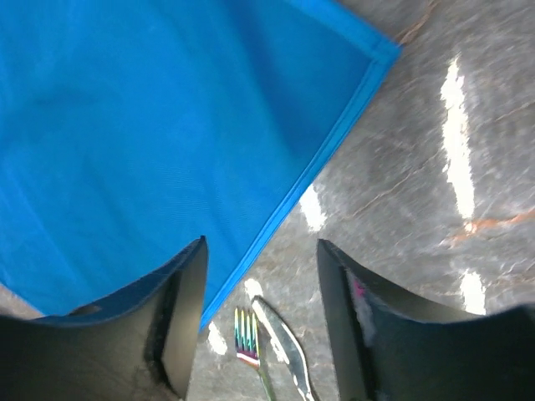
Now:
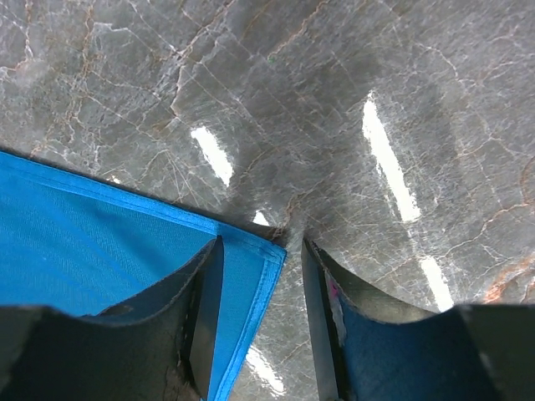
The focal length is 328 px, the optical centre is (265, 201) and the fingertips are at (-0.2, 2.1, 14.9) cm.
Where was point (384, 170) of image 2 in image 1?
out of view
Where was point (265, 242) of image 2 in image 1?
[386, 40]
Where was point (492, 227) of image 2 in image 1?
out of view
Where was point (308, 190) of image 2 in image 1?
out of view
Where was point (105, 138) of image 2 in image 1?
out of view
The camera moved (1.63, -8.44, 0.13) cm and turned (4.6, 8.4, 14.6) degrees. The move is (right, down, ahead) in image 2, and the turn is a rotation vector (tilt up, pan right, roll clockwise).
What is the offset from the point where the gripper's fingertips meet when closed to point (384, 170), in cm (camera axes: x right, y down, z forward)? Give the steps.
Match in image 1: out of view, so can't triangulate
Depth by eye ≈ 13.0 cm
Right of the camera = (x - centre x) · depth / focal length = (384 - 265) · 13.0 / 328 = 4.7 cm
Down from the camera = (y - centre y) · depth / focal length = (170 - 201) · 13.0 / 328 = -1.2 cm
From the fingertips = (right, down, depth) - fingertips = (4.7, -1.2, 13.0) - (-0.2, 2.1, 14.9) = (4.9, -3.3, -1.9) cm
Would the fingertips close on that exact spot? no
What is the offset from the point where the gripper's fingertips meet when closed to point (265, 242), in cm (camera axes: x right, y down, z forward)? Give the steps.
Match in image 1: (386, 40)
Lens distortion: small
Corrected for the turn = (386, 40) rotated by (-4.6, -8.4, -14.6) degrees = (293, 58)
Parallax in y = 58 - 242 = -184 px
Pixels from centre = 58 - 201 = -143 px
Depth = (focal length · move down - pixels from centre · move ahead) / parallax = (328 · (-8.44) - (-143) · 0.13) / (-184) = (-2768.32 - (-18.59)) / (-184) = -2749.73 / (-184) = 14.9 cm
Right of the camera = (x - centre x) · depth / focal length = (265 - 265) · 14.9 / 328 = 0.0 cm
Down from the camera = (y - centre y) · depth / focal length = (242 - 201) · 14.9 / 328 = 1.9 cm
From the fingertips = (right, down, depth) - fingertips = (0.0, 1.9, 14.9) - (-0.2, 2.1, 14.9) = (0.2, -0.2, 0.0) cm
Would the fingertips close on that exact spot? yes
